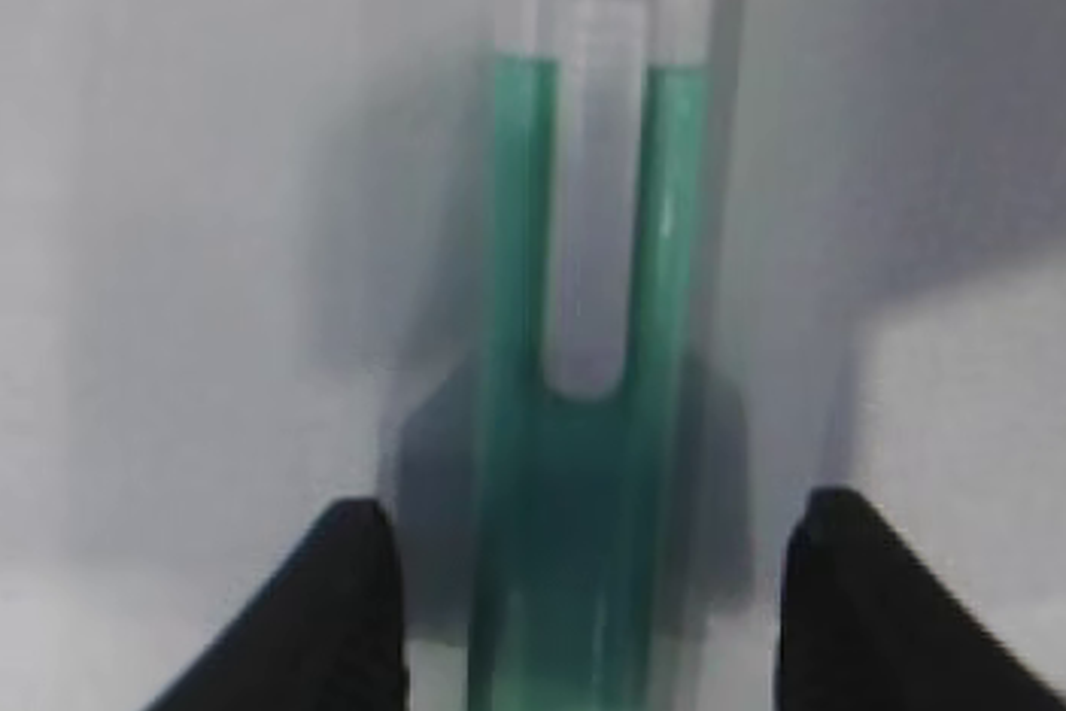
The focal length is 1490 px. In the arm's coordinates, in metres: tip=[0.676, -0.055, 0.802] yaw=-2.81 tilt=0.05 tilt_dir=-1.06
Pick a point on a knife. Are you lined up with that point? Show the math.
Knife: at (578, 560)
Where the gripper would land: (584, 538)
Gap right in the image ≈ -0.001 m
Gap up in the image ≈ 0.003 m
Image right, in the arm's axes = (cos(yaw), sin(yaw)) = (cos(-2.81), sin(-2.81)) = (-0.946, -0.326)
Image up, in the arm's axes = (-sin(yaw), cos(yaw)) = (0.326, -0.946)
Move = gap right × image right + gap up × image up = -0.001 × (-0.946, -0.326) + 0.003 × (0.326, -0.946) = (0.002, -0.003) m
Target = tip + move = (0.676, -0.055) + (0.002, -0.003) = (0.678, -0.058) m
Distance to move = √(0.002² + (-0.003)²) = 0.004 m
Lined up (within 0.02 m)? 0.004 < 0.02, so yes
